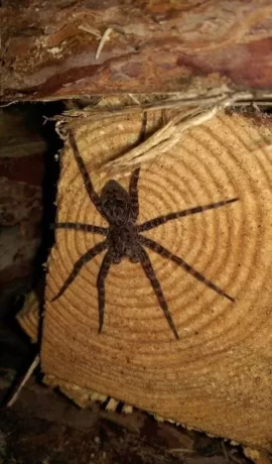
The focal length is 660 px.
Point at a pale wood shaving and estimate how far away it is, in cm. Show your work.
Location: (163, 138)
Edge pixels: (103, 170), (235, 97)
Apparent size = √((235 - 103)² + (170 - 97)²) = 151 px
Real size ≈ 4.2 cm
Depth = focal length × real size / apparent size = 660 × 4.2 / 151 = 18.4 cm
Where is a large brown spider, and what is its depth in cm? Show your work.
Location: (127, 236)
Edge pixels: (71, 133), (232, 301)
Apparent size = √((232 - 71)² + (301 - 133)²) = 233 px
Real size ≈ 7.5 cm
Depth = focal length × real size / apparent size = 660 × 7.5 / 233 = 21.2 cm
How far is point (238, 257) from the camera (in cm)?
19.4
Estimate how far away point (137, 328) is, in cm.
22.0
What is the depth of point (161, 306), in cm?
21.0
